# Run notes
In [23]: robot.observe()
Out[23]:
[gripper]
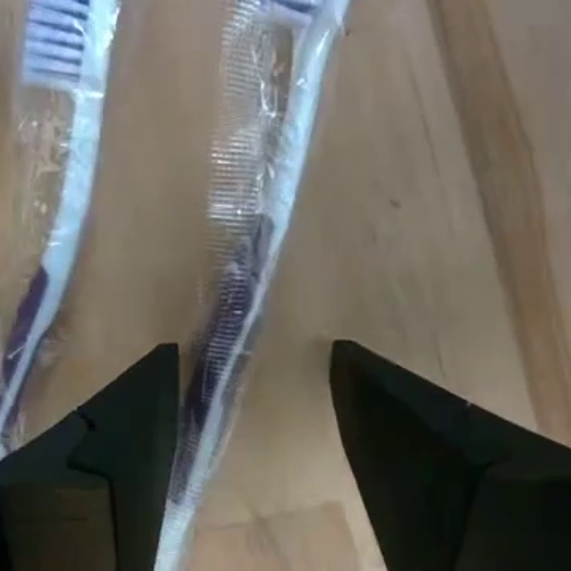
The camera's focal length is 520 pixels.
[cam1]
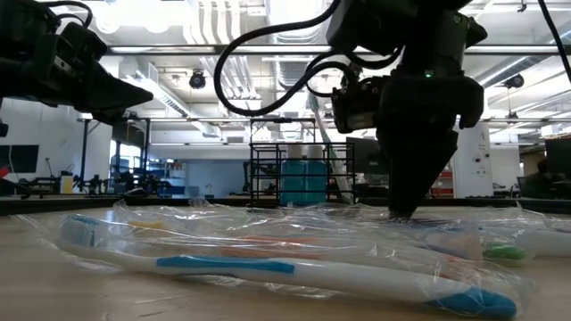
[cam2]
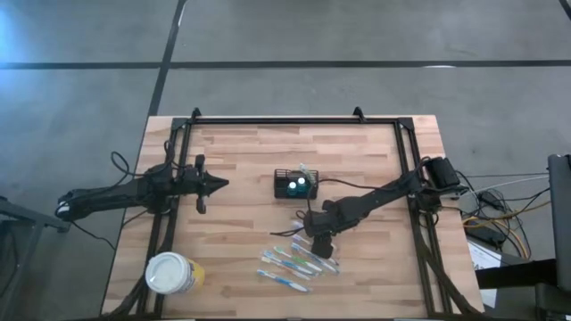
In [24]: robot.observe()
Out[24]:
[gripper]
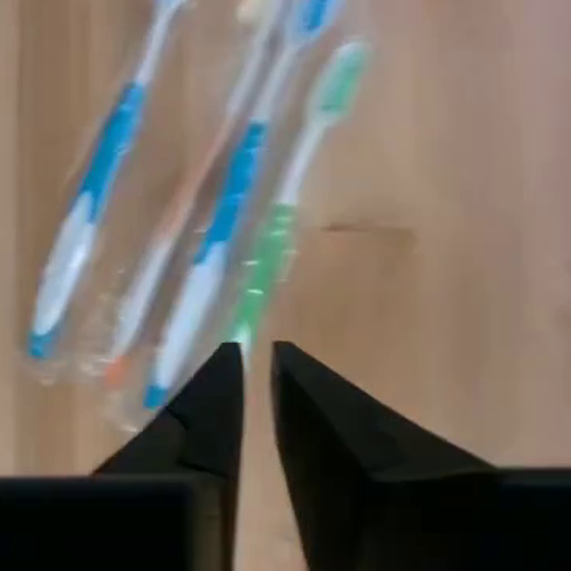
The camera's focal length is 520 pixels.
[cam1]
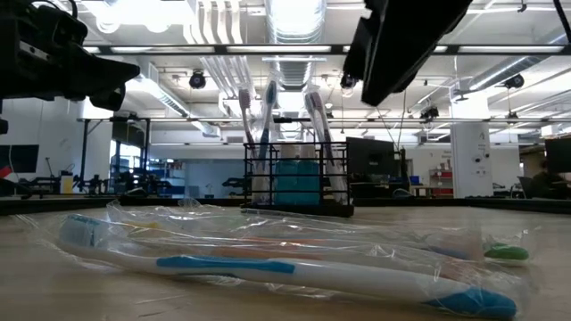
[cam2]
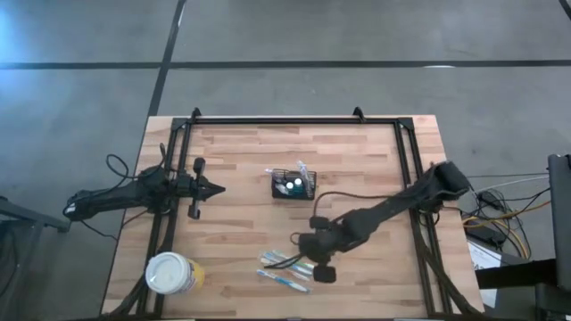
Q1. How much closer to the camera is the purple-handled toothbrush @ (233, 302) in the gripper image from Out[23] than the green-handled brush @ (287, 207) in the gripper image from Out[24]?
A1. 3.5 in

